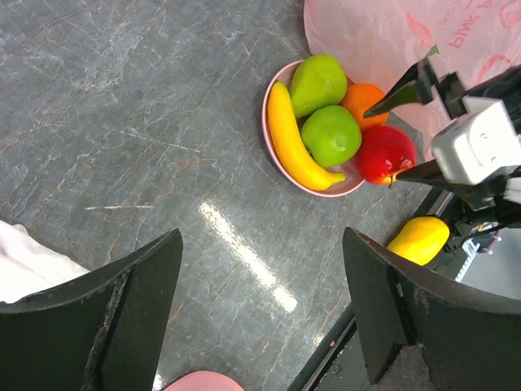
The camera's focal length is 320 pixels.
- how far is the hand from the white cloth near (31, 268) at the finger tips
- 10.2 inches
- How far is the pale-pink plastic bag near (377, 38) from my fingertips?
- 14.5 inches
